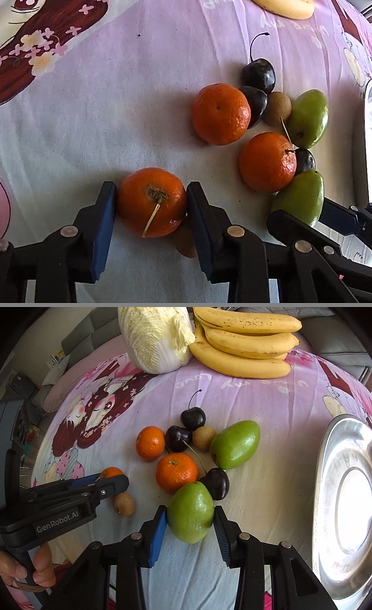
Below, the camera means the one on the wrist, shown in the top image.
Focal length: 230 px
[request] Along the viewing direction, how far away is the cartoon-print cloth @ x=76, y=115 in cm? Roughly is fine. Write numbers in words.
[reply] twelve centimetres
[request] Give the range difference of the spot at x=330, y=47 relative to the spot at x=315, y=125. Measure in cm. Roughly is fine. Write numbers in words.
[reply] eight centimetres
[request] Of the spot at x=189, y=52 and the tangerine @ x=151, y=199, which sits deeper in the scene?
[reply] the spot at x=189, y=52
[request] Hey, which is nearer the camera, the spot at x=126, y=0 or the spot at x=91, y=164?
[reply] the spot at x=91, y=164
[request] depth of the spot at x=133, y=20
Measure in cm. Roughly is fine. Write numbers in words.
[reply] fourteen centimetres
